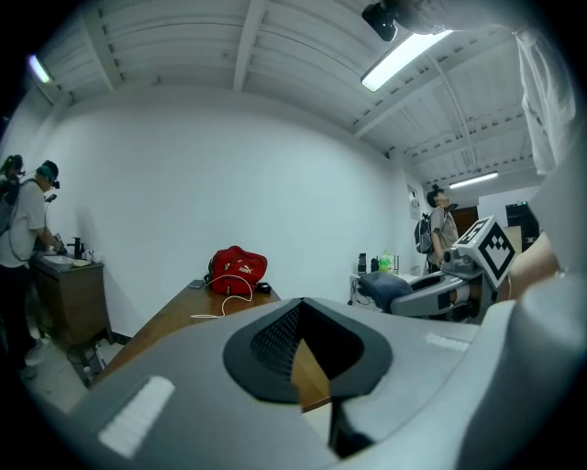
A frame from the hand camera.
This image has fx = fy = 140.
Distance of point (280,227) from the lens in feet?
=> 3.9
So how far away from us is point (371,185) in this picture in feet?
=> 5.8
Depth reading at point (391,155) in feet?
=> 6.8
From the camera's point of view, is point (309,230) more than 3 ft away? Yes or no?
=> yes
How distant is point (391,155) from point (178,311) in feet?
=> 10.9
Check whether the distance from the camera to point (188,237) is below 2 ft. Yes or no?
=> no
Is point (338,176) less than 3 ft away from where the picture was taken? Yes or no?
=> no
